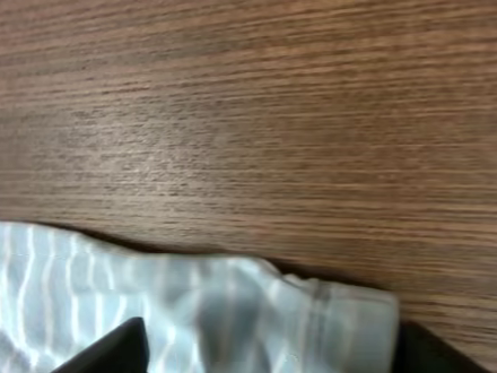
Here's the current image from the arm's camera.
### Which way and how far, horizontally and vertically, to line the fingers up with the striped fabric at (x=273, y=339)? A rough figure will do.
Left: 1 mm and down: 7 mm.

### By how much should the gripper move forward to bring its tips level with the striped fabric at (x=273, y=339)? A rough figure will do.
Approx. 6 mm.

